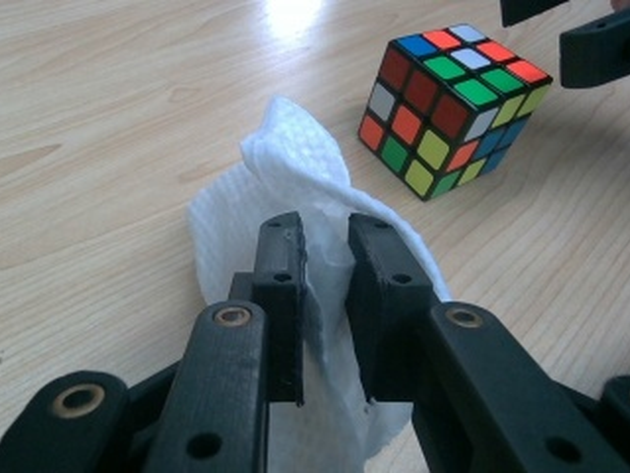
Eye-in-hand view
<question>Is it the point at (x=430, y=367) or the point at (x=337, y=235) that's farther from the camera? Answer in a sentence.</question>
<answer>That's the point at (x=337, y=235).</answer>
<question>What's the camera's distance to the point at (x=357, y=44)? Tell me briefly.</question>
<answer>30.8 cm.</answer>
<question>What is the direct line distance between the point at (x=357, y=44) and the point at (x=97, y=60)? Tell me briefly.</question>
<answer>Estimated: 17.5 cm.</answer>
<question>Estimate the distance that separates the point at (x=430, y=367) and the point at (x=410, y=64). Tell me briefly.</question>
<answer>Looks like 15.6 cm.</answer>
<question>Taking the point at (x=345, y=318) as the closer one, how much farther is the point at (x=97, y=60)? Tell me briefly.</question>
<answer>14.9 cm.</answer>
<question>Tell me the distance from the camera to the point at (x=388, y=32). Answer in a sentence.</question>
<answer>It's roughly 32.6 cm from the lens.</answer>
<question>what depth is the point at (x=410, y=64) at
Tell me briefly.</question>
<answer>Close to 19.3 cm.</answer>
